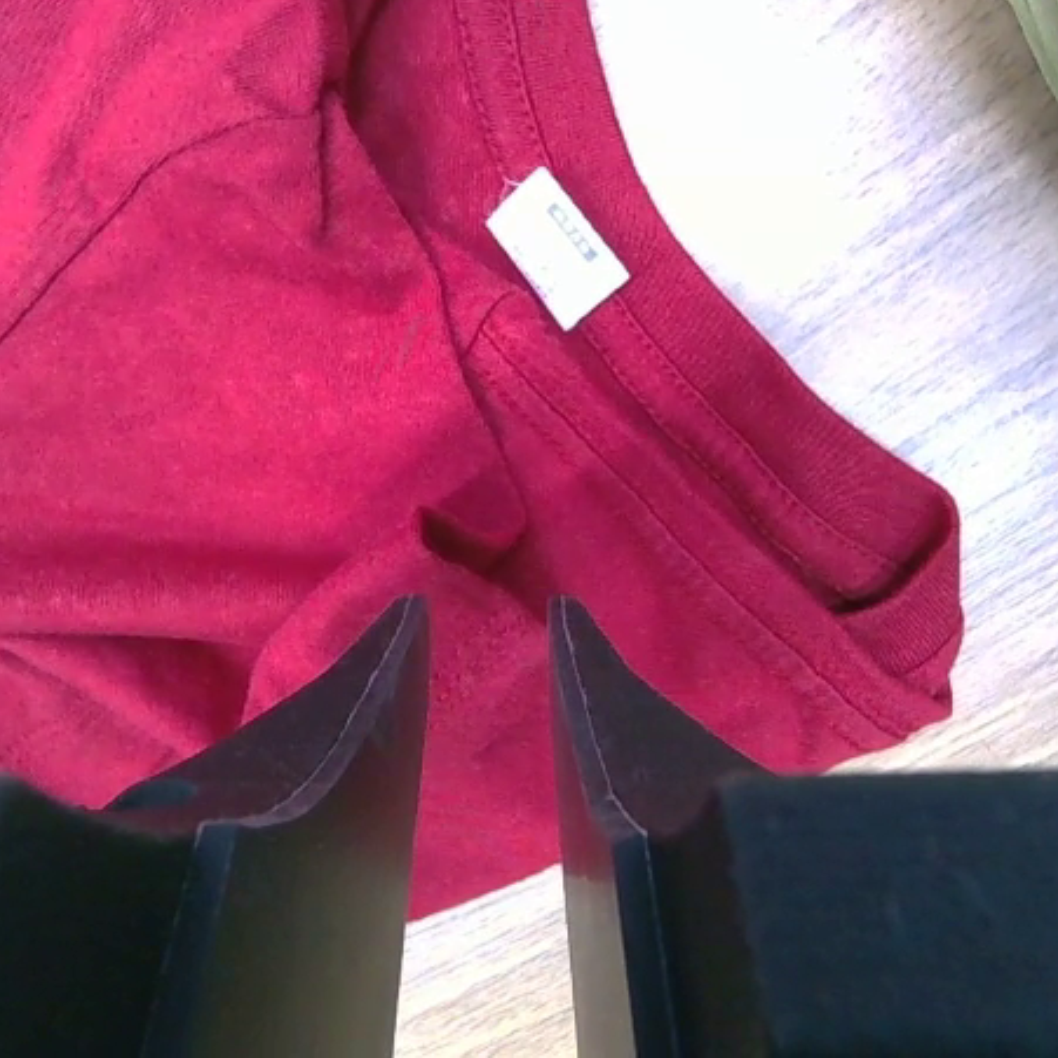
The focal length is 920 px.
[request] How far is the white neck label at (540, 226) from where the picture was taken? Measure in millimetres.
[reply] ~173 millimetres.
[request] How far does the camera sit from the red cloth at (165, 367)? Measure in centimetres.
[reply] ~18.2 centimetres.
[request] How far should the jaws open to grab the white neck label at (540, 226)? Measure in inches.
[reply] ~0.6 inches.
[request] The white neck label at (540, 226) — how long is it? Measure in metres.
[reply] ~0.026 metres.
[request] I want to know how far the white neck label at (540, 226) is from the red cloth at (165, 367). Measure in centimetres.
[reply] ~7.9 centimetres.
